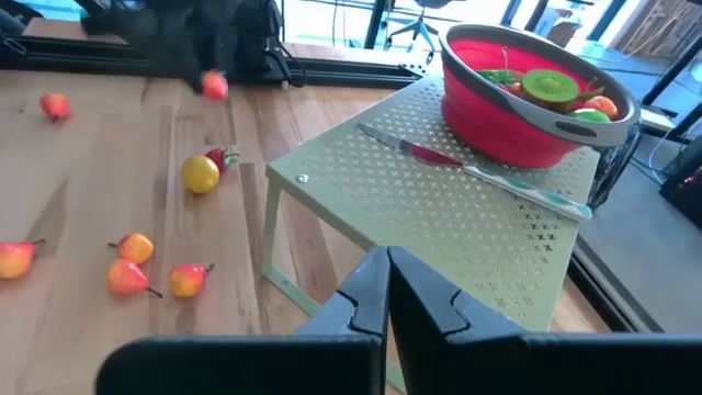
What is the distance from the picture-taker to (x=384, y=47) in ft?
10.099

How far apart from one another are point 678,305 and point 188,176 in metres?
2.270

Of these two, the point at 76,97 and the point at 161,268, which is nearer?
the point at 161,268

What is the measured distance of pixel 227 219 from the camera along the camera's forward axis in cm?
41.8

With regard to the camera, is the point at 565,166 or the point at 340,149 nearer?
the point at 340,149

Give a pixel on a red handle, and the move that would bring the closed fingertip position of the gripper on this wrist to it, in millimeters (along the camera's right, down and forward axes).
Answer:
(430, 155), offset (58, -58, 227)

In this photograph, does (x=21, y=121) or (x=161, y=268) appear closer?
(x=161, y=268)

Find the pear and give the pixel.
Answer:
(214, 85)

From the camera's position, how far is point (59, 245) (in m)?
0.349

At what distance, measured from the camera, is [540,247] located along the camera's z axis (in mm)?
284

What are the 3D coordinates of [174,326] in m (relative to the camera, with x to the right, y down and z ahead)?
(-0.167, 0.118, 0.322)

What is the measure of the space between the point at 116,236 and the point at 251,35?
1.313ft

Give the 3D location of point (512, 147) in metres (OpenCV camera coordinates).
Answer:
(0.140, -0.045, 0.319)

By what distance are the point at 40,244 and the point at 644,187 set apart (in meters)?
3.149

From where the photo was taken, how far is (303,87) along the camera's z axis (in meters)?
0.675

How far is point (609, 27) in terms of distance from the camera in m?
4.102

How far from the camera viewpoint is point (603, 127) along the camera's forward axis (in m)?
0.274

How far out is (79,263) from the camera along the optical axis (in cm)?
34.1

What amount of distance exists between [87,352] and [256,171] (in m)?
0.269
